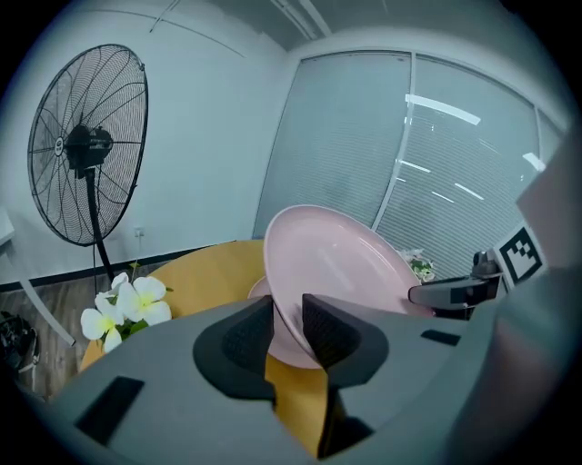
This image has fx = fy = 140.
As the crow flies, the surface at x=257, y=292 to the surface at x=286, y=171 is 113 centimetres.
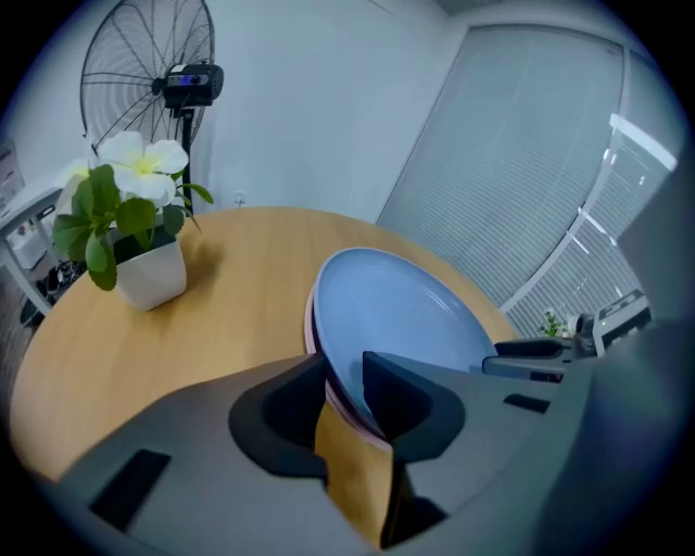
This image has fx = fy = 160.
As the crow flies, the surface at x=254, y=295 to the surface at x=452, y=206 is 103 centimetres.
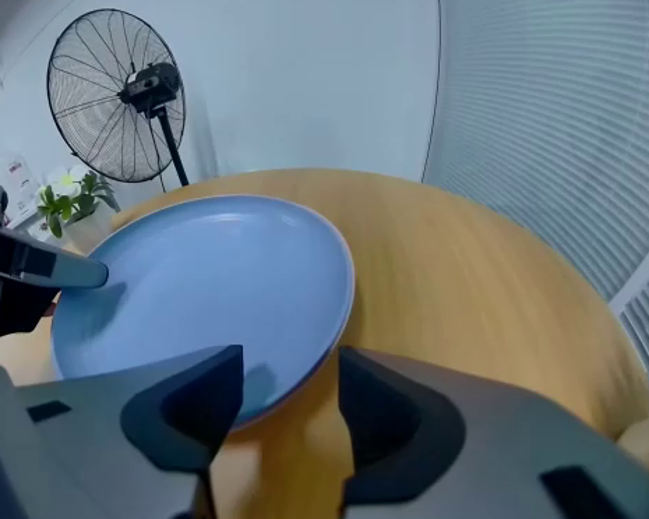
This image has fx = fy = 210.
As the crow flies, the surface at x=152, y=250 to the surface at x=249, y=52 is 129 centimetres.
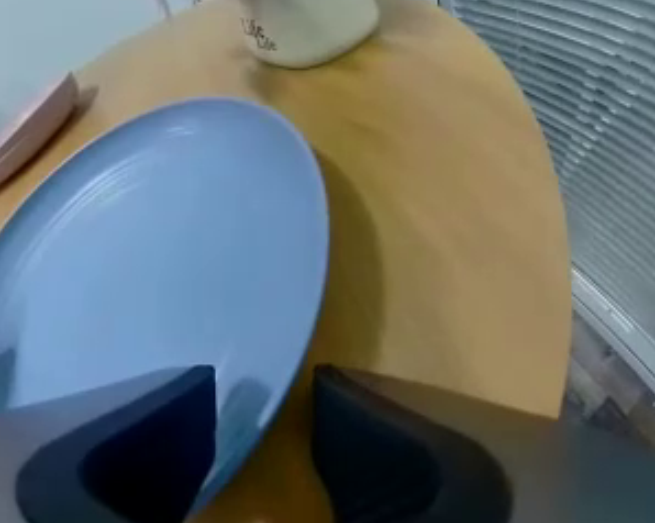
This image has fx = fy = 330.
As the crow flies, the surface at x=154, y=75 to the surface at x=139, y=295 is 33 centimetres.
